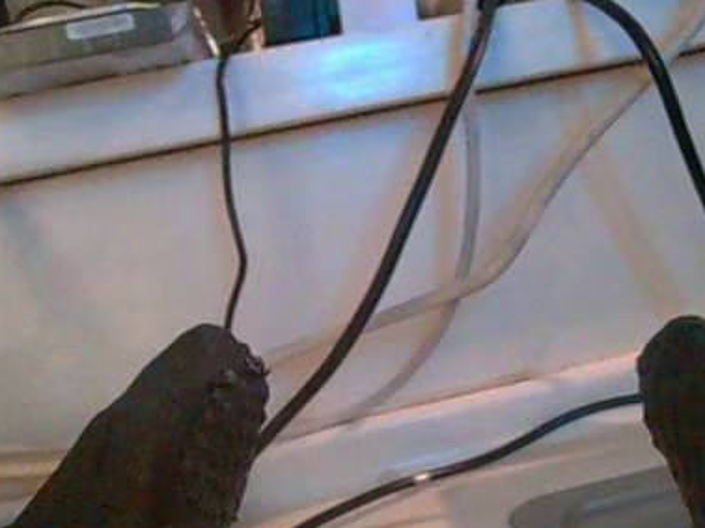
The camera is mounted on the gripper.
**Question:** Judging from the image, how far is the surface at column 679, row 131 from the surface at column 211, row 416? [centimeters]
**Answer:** around 30.0 centimeters

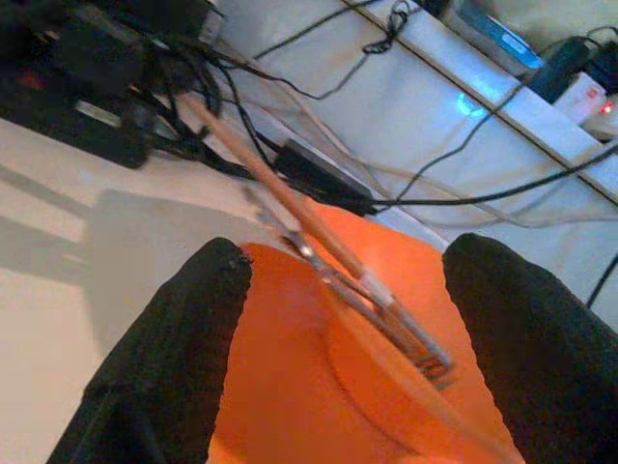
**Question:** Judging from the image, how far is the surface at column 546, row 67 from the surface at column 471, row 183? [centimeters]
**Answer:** around 18.1 centimeters

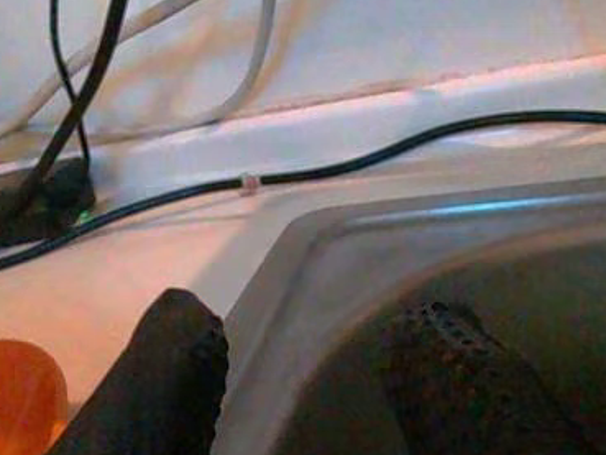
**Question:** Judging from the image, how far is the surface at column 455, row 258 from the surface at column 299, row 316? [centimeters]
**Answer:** around 6.5 centimeters

